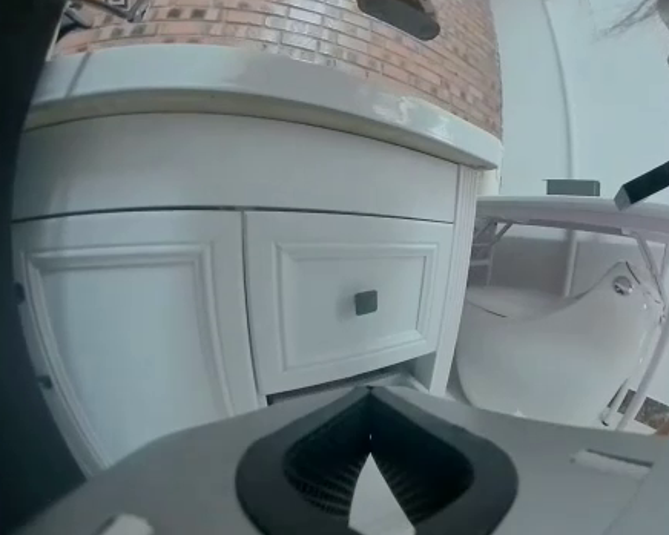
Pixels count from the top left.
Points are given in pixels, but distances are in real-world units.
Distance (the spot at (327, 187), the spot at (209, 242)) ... 13.4 centimetres
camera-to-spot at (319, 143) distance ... 23.5 centimetres
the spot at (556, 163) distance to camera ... 78.6 centimetres
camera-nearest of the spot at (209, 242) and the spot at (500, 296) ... The spot at (209, 242)
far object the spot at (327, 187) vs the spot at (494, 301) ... The spot at (494, 301)
